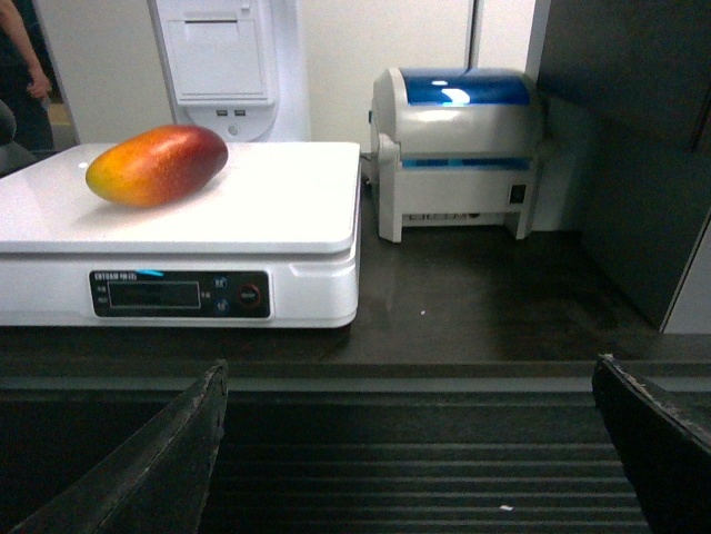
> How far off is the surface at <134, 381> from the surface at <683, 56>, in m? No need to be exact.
0.42 meters
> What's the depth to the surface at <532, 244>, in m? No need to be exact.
0.51 meters
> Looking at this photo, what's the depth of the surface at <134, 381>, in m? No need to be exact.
0.34 meters
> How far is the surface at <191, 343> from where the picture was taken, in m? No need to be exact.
0.35 meters
